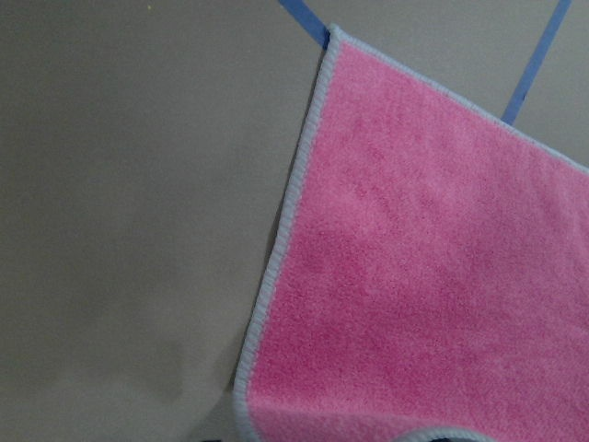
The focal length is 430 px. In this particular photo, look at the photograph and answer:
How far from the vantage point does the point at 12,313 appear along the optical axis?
153mm

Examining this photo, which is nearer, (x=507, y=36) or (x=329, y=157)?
(x=329, y=157)

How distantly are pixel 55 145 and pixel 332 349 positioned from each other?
148 millimetres

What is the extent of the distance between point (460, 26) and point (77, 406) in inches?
10.94

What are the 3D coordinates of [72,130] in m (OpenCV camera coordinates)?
(-0.085, -0.035, 0.163)

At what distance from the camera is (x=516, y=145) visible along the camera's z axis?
0.274m

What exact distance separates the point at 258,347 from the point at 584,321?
0.811 ft

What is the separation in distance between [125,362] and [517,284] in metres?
0.230

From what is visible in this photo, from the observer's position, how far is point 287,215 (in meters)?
0.201

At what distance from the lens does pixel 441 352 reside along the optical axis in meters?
0.235

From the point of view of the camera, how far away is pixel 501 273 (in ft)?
0.858

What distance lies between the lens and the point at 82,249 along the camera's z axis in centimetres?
16.3

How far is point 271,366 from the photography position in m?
0.193

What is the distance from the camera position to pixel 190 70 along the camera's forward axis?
0.184 metres

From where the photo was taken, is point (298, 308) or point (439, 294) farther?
point (439, 294)

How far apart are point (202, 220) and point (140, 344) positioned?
0.056m

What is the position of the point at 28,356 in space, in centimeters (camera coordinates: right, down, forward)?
(-9.7, 4.9, 15.5)

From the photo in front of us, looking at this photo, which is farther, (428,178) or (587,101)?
(587,101)

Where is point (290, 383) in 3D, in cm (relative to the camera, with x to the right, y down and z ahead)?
(-0.2, 7.4, 19.7)

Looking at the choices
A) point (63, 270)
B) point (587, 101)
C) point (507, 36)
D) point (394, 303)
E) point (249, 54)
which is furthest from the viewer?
point (587, 101)

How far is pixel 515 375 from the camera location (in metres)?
0.262

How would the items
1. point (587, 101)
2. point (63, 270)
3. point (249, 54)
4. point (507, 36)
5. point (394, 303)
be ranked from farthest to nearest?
point (587, 101), point (507, 36), point (394, 303), point (249, 54), point (63, 270)

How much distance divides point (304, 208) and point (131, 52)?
99 millimetres
